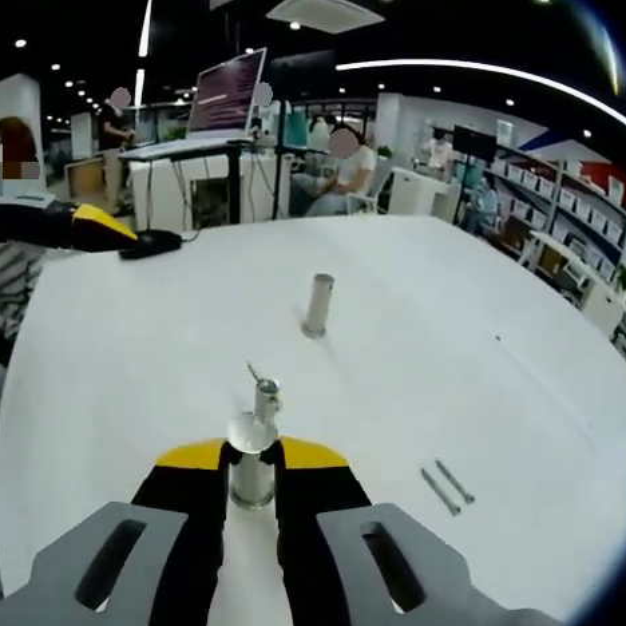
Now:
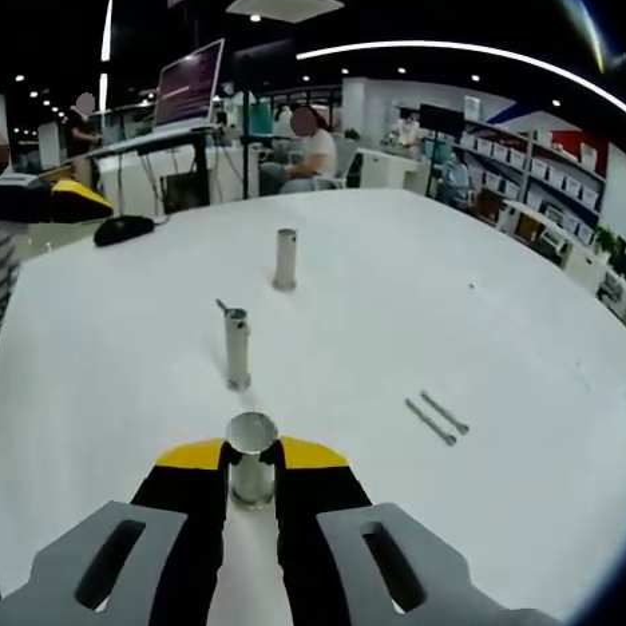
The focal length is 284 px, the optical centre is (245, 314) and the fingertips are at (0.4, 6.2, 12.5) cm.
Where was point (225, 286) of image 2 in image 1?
[252, 325]
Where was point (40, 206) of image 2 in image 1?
[60, 232]
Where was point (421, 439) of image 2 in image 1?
[431, 505]
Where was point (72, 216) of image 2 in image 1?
[93, 244]
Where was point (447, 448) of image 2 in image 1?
[452, 518]
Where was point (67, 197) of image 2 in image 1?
[88, 225]
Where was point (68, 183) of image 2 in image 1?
[90, 209]
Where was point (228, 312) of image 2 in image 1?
[259, 383]
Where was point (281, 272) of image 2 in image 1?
[313, 317]
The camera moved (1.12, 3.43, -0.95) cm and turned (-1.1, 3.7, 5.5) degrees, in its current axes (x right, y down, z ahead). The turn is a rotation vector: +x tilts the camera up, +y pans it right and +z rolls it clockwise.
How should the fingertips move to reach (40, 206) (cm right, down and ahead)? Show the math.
Same point in image 1: (60, 232)
Lens distortion: too large to triangulate
Depth ≈ 14.3 cm
Right of the camera ≈ -13.7 cm
Down from the camera ≈ -7.2 cm
From the fingertips = (right, down, depth) − fingertips = (-13.7, -7.2, 14.3) − (0.4, 6.2, 12.5) = (-14.1, -13.4, 1.8) cm
If I closed now, would that point be between the fingertips? no
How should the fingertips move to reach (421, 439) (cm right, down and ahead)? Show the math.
Same point in image 1: (431, 505)
Lens distortion: too large to triangulate
Depth ≈ 15.3 cm
Right of the camera ≈ 12.0 cm
Down from the camera ≈ 8.6 cm
From the fingertips = (right, down, depth) − fingertips = (12.0, 8.6, 15.3) − (0.4, 6.2, 12.5) = (11.6, 2.4, 2.8) cm
If I closed now, would that point be between the fingertips? no
